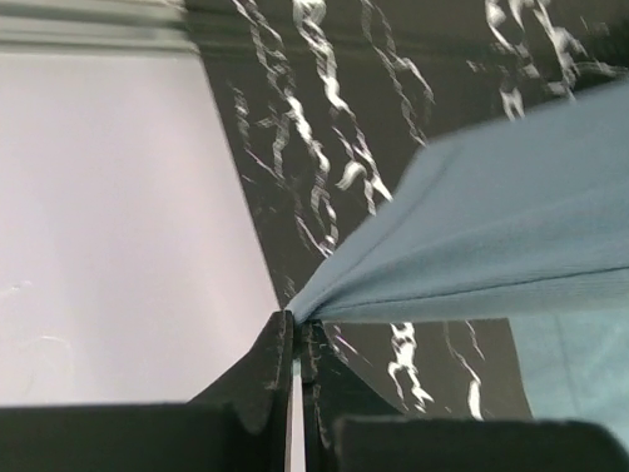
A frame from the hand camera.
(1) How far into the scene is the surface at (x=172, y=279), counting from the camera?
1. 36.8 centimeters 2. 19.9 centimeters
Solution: 1.
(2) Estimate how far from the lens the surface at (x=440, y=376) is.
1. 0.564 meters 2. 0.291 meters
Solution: 2.
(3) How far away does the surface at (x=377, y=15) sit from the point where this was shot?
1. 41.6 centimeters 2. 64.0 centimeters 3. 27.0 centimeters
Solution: 3.
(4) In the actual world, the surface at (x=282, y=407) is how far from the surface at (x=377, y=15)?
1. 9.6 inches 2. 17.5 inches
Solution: 1.
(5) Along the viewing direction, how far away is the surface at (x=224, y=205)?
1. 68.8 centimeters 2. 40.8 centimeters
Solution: 2.
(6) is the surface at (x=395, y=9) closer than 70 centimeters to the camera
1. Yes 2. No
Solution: 1.
